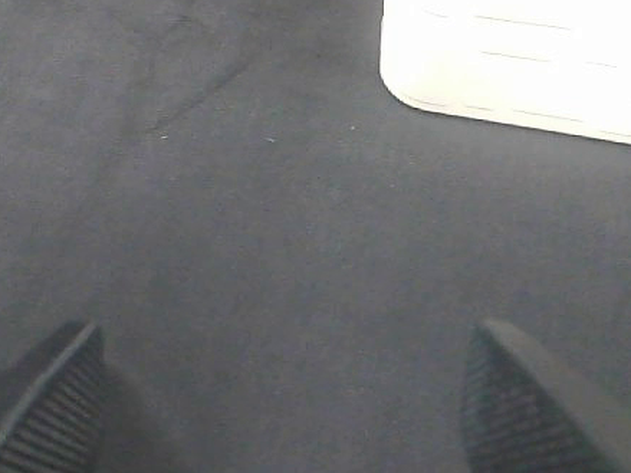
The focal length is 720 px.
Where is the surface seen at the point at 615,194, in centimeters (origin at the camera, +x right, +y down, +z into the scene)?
(16.2, -2.3, 39.8)

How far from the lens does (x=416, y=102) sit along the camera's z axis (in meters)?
0.42

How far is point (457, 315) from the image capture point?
0.36m

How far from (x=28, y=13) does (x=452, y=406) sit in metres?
0.35

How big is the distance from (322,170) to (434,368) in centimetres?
12.3

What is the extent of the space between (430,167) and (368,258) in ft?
0.23

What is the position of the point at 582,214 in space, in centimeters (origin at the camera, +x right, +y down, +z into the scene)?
(14.1, -1.2, 39.0)

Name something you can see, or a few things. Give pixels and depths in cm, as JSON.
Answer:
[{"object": "cream bin", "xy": [556, 39], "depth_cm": 34.7}]

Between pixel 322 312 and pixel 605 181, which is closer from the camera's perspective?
pixel 322 312

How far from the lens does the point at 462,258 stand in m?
0.37

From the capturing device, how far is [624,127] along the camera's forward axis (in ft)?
1.31

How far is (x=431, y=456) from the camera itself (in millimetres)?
324

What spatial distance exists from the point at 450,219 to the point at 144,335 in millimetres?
168

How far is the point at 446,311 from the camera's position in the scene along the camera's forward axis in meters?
0.36

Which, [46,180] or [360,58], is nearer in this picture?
[46,180]

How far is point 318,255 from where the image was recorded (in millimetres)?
371

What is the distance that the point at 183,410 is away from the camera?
32.8 centimetres
